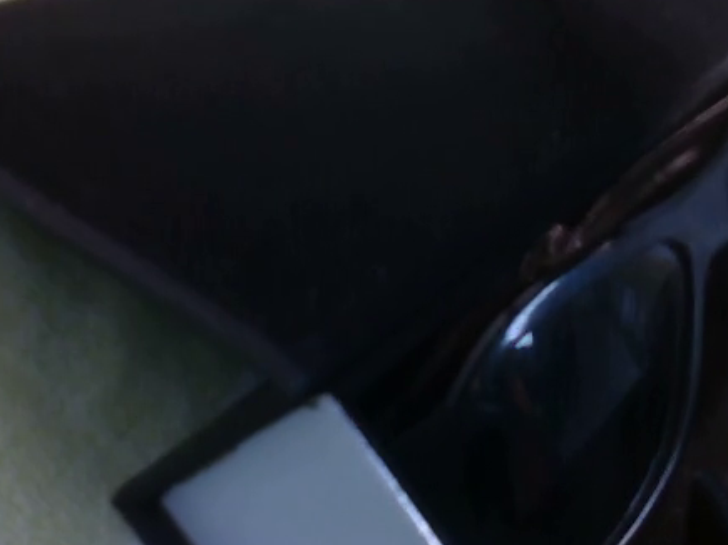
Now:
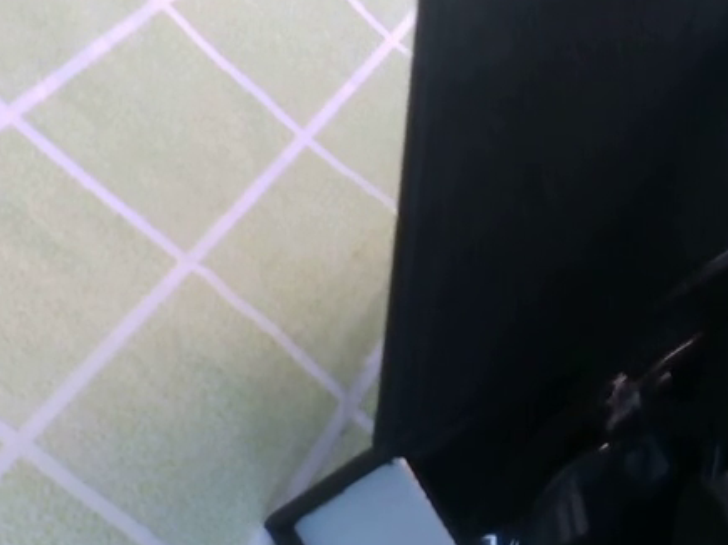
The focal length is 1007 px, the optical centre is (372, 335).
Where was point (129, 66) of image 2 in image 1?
out of view
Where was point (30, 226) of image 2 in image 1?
out of view
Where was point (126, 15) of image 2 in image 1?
out of view
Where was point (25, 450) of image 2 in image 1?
out of view
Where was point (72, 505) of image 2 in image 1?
out of view
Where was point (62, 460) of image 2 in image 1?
out of view
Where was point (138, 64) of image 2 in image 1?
out of view
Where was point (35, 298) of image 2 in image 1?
out of view
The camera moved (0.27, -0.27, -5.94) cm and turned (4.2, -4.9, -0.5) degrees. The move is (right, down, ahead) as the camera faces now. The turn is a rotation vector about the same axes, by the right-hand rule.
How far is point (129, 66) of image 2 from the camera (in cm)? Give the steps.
Same point in image 1: out of view, so can't triangulate
Estimated depth ≈ 19.6 cm
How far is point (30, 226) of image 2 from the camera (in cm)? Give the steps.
Same point in image 1: out of view, so can't triangulate
Estimated depth ≈ 16.9 cm
